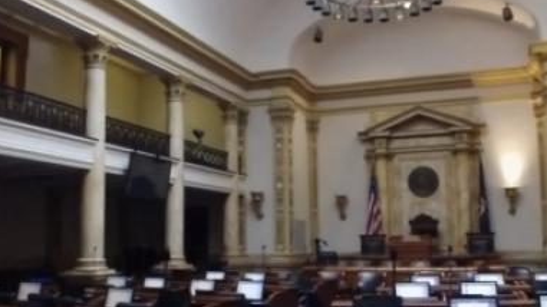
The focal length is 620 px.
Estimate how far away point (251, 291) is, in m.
8.438
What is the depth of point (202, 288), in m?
9.367
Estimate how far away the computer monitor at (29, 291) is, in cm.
795.7
